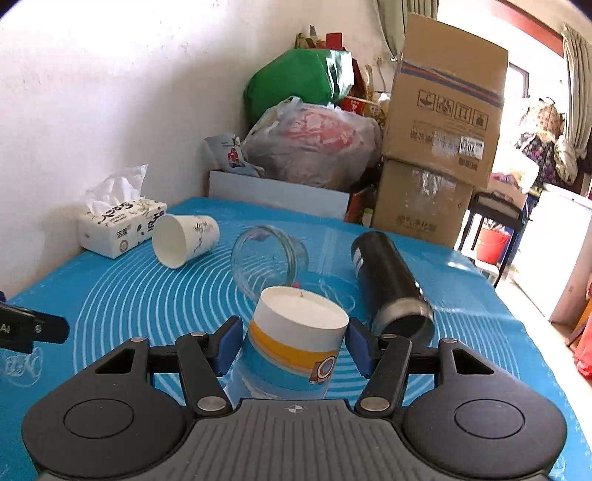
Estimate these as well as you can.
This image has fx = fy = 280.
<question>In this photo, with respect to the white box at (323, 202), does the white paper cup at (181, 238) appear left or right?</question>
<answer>Left</answer>
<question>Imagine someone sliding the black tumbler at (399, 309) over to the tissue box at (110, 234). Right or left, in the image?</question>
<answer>Left</answer>
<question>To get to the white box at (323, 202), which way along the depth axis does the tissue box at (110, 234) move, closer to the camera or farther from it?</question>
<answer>Farther</answer>
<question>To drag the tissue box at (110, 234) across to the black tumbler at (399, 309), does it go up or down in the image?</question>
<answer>Down</answer>
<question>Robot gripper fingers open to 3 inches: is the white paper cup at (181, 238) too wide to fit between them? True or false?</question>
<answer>False</answer>
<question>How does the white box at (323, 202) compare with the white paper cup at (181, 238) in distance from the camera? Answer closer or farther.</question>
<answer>Farther</answer>
